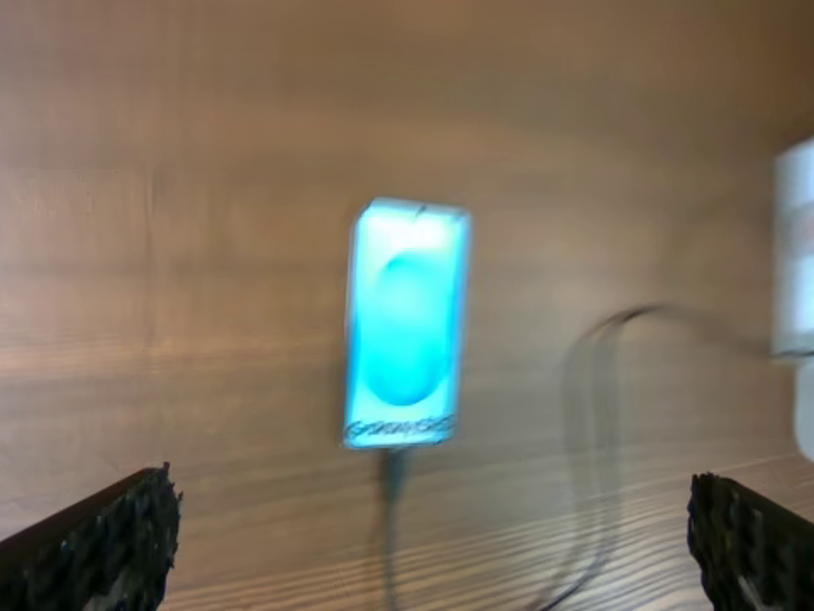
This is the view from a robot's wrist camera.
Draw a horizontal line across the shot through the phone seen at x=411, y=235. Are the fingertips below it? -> yes
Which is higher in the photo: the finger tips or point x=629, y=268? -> point x=629, y=268
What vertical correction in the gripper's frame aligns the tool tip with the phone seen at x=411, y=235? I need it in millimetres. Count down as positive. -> 36
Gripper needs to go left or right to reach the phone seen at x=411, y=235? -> left
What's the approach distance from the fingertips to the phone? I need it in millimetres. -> 249
